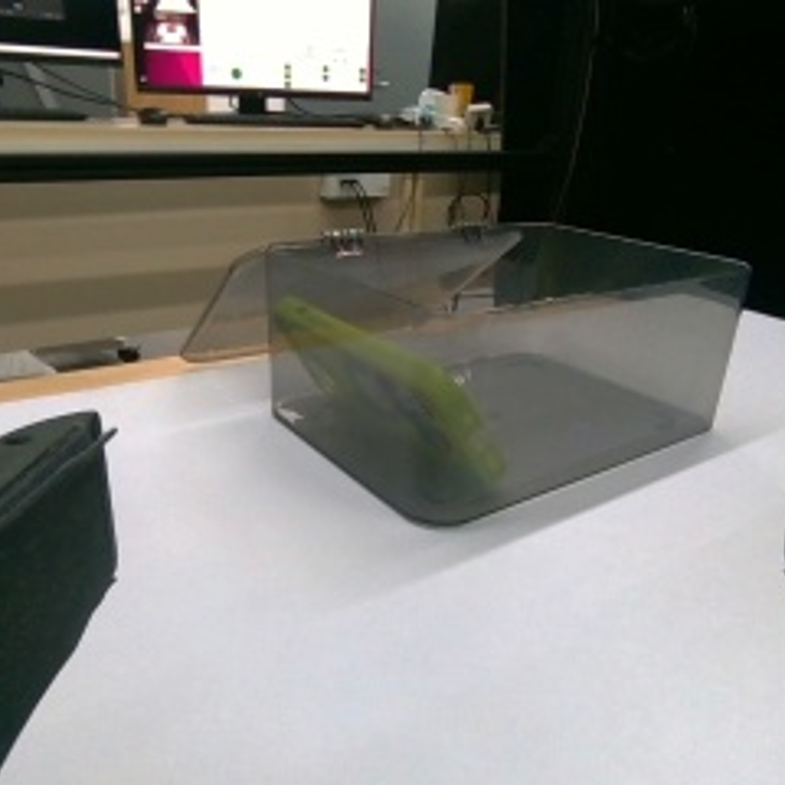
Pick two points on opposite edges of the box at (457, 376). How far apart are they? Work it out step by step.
Real size ≈ 25.3 cm
Edge pixels: (273, 384), (724, 365)
Apparent size = sqrt((724 - 273)^2 + (384 - 365)^2) = 451 px
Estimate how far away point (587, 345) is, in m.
0.320
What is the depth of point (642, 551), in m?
0.303
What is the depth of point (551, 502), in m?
0.338
